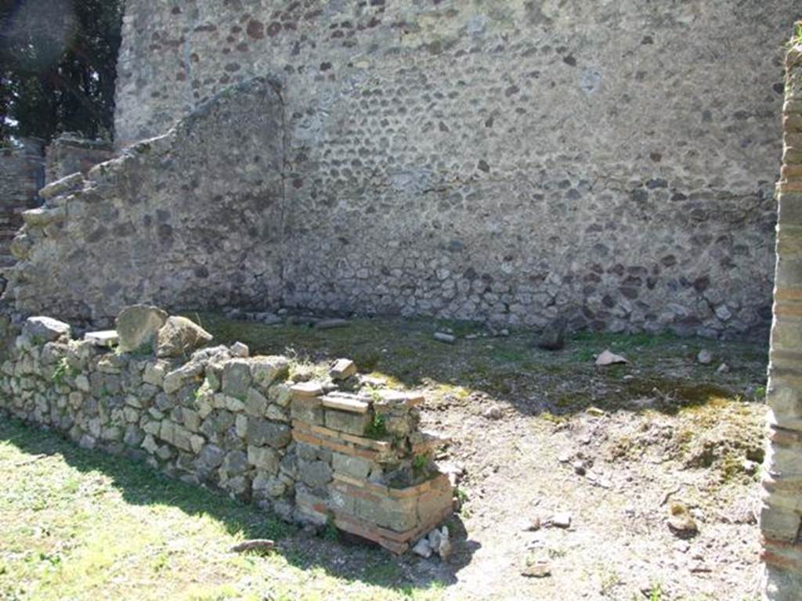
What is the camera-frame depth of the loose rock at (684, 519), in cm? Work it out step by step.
Opposite edges: (681, 502), (681, 537)
Physical size across the line of sight ≈ 21.1 cm
Size in pixels = 537 − 502 = 35 px
Focal length ≈ 750 px
Depth = focal length × physical size / size in pixels = 750 × 21.1 / 35 = 452.1 cm
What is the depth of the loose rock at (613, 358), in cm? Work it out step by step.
Opposite edges: (594, 363), (627, 359)
Physical size across the line of sight ≈ 30.7 cm
Size in pixels = √((627 − 594)² + (363 − 359)²) = 33 px
Depth = focal length × physical size / size in pixels = 750 × 30.7 / 33 = 697.7 cm
